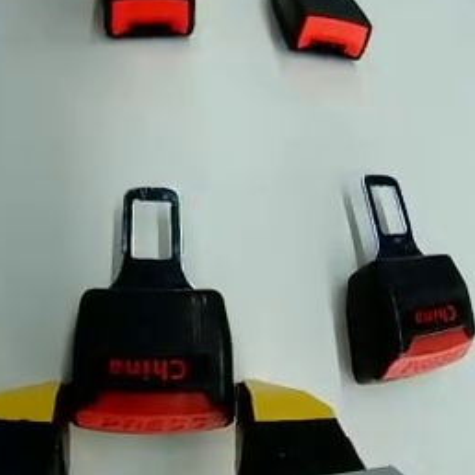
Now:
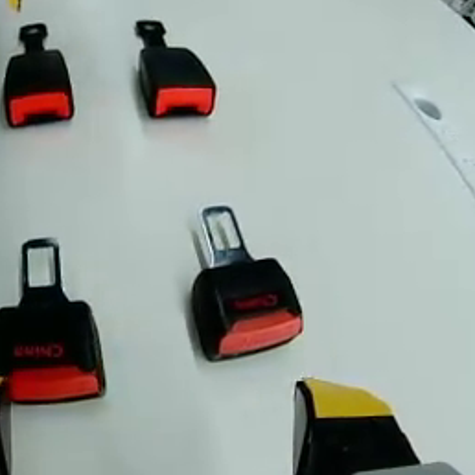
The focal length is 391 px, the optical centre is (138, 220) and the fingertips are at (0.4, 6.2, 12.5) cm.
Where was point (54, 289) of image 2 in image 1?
[168, 266]
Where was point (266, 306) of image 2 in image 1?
[444, 321]
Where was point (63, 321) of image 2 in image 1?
[185, 321]
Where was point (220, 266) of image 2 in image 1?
[388, 259]
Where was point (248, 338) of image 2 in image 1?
[418, 362]
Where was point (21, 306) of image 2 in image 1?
[118, 288]
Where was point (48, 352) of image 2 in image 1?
[164, 371]
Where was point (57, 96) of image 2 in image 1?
[177, 3]
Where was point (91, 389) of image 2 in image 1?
[215, 421]
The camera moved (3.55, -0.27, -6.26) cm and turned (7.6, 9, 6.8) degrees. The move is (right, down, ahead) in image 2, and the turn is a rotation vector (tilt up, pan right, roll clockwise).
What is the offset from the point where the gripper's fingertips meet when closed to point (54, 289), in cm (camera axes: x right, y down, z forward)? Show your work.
In image 1: (168, 266)
Lens distortion: small
With the camera's turn undone = (168, 266) rotated by (-7.6, -9, -6.8) degrees = (115, 319)
Shift in x = 115 − 54 = 61 px
Pixels from centre = 115 − 138 = -23 px
Depth = (focal length × move right − pixels from centre × move ahead) ÷ shift = (391 × 3.55 − (-23) × (-6.26)) ÷ 61 = (1388.05 − 143.98) ÷ 61 = 1244.07 ÷ 61 = 20.4 cm
Right of the camera ≈ -4.5 cm
Down from the camera ≈ 3.8 cm
From the fingertips = (right, down, depth) − fingertips = (-4.5, 3.8, 20.4) − (0.4, 6.2, 12.5) = (-4.9, -2.4, 7.9) cm
Would the fingertips close on that exact spot? no
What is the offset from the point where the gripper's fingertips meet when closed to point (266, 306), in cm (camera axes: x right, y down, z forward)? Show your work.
In image 1: (444, 321)
Lens distortion: too large to triangulate
Estimated depth ≈ 18.3 cm
Right of the camera ≈ 6.3 cm
Down from the camera ≈ 4.3 cm
From the fingertips = (right, down, depth) − fingertips = (6.3, 4.3, 18.3) − (0.4, 6.2, 12.5) = (5.9, -1.9, 5.8) cm
Would the fingertips close on that exact spot? no
